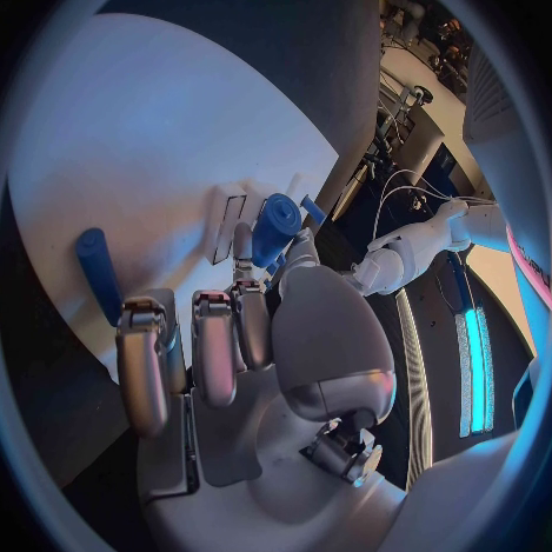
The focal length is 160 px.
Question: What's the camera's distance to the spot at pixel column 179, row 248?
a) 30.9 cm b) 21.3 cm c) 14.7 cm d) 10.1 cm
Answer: d

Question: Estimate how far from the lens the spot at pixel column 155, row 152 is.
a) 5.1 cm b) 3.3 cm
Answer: a

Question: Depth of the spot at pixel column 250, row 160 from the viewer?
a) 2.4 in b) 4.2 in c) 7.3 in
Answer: b

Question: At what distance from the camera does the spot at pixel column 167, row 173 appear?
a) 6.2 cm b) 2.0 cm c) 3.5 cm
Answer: a

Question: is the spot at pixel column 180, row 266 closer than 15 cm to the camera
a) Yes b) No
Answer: a

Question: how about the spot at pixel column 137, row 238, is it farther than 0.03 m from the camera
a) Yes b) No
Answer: a

